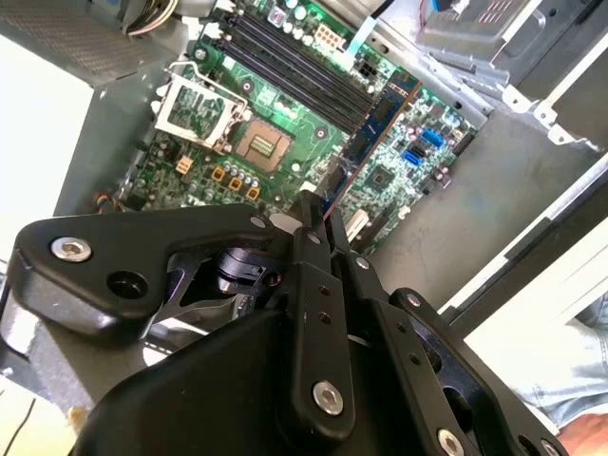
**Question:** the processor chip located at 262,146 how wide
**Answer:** 3.9 centimetres

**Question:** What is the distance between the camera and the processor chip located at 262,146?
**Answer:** 34.0 centimetres

